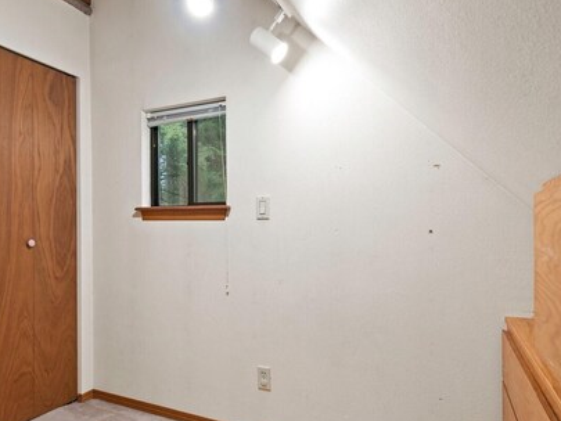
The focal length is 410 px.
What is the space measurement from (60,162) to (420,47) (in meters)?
2.09

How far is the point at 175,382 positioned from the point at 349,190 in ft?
4.60

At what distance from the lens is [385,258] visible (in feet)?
5.91

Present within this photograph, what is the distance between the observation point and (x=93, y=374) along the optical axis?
2419 millimetres

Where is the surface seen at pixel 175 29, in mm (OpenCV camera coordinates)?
(-584, -982, 2303)

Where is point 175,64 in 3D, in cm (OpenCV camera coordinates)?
(-59, -80, 229)

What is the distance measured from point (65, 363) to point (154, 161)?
132 centimetres

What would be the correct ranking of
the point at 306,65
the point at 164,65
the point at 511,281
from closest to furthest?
1. the point at 511,281
2. the point at 306,65
3. the point at 164,65

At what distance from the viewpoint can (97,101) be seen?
98.9 inches

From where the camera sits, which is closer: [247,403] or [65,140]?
[247,403]

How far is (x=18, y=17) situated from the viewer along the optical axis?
7.01 ft

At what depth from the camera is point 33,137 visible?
2.18 meters

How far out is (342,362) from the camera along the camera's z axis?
6.05 ft

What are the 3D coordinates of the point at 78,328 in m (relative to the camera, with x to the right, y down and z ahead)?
(-1.25, 0.73, 2.38)

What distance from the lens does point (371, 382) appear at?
1.79 m

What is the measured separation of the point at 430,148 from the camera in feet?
5.74

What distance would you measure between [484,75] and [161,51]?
1931 millimetres

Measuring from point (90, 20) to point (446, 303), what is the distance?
8.38 feet

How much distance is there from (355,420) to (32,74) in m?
2.40

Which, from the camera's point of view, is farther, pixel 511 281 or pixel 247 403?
pixel 247 403

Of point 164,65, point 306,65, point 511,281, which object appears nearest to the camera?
point 511,281

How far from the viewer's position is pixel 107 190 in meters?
2.46
